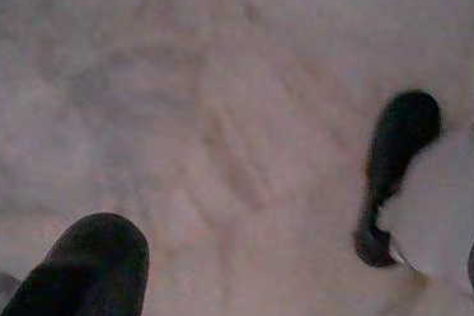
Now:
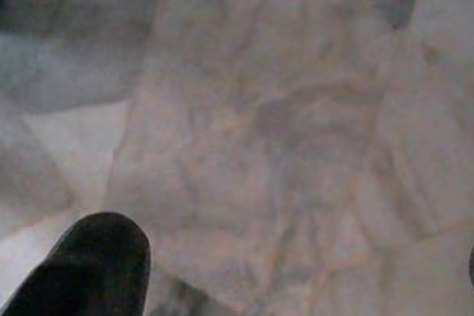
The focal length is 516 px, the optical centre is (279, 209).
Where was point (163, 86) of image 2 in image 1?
out of view
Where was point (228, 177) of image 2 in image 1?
[43, 155]
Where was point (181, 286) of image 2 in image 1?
[2, 280]
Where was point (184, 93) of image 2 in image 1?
out of view
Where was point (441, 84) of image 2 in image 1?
[266, 44]
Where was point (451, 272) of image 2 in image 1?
[289, 241]
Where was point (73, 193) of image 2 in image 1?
out of view
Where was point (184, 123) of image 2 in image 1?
out of view
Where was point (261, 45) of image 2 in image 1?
[66, 3]
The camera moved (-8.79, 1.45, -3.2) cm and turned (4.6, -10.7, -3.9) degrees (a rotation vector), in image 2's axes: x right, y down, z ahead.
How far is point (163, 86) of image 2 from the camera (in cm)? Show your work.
In image 1: out of view, so can't triangulate
Depth ≈ 68.3 cm
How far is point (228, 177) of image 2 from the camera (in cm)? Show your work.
In image 1: (43, 155)
Lens distortion: small
Without the rotation = (43, 155) rotated by (-4.6, 10.7, 3.9) degrees = (155, 187)
Shift in x = 155 - 228 = -73 px
Pixels from centre = 155 - 279 = -124 px
Depth = (focal length · move right - pixels from centre · move ahead) / shift = (516 · (-8.79) - (-124) · (-3.2)) / (-73) = (-4535.64 - 396.8) / (-73) = -4932.44 / (-73) = 67.6 cm
